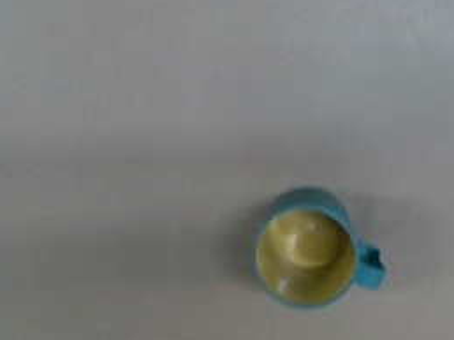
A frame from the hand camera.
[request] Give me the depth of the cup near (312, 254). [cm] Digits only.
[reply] 60.5
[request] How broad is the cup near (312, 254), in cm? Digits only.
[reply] 8.9
